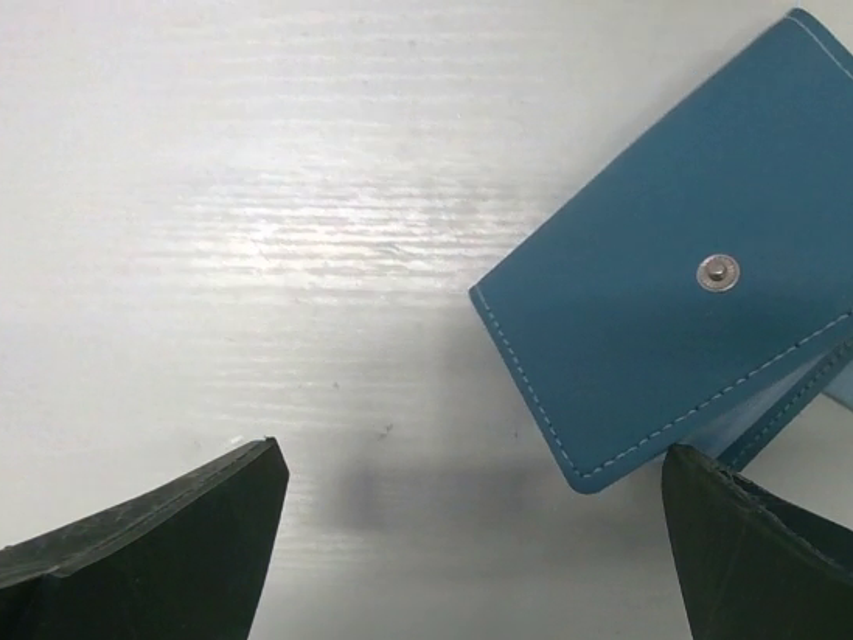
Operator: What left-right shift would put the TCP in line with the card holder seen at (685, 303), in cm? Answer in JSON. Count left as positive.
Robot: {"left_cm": -4.7}
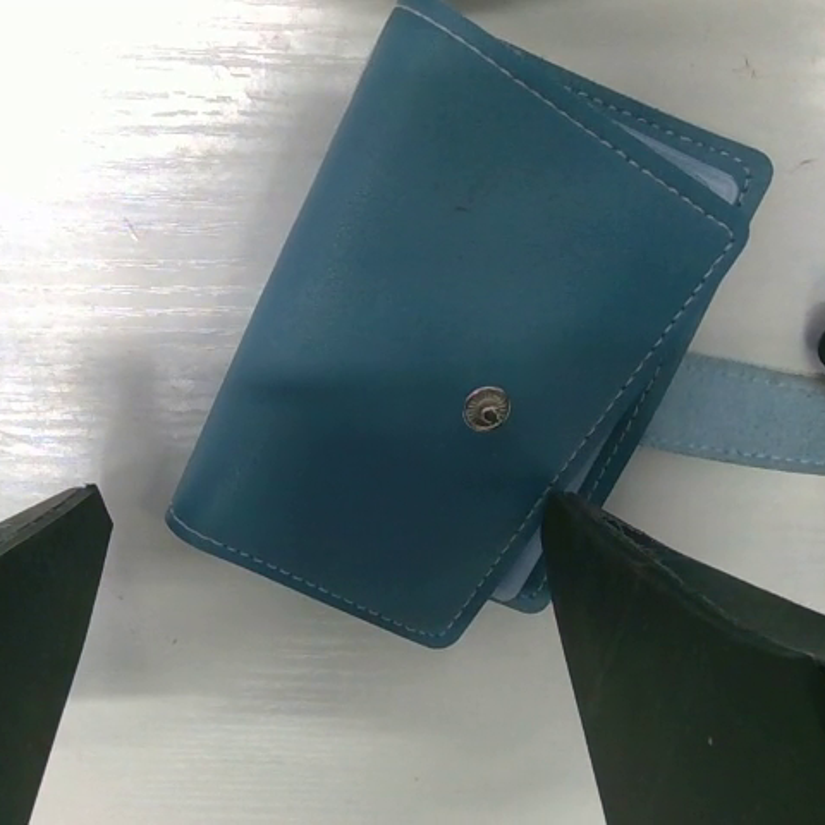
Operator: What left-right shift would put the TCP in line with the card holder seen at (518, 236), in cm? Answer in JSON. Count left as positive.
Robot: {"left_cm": -3.4}
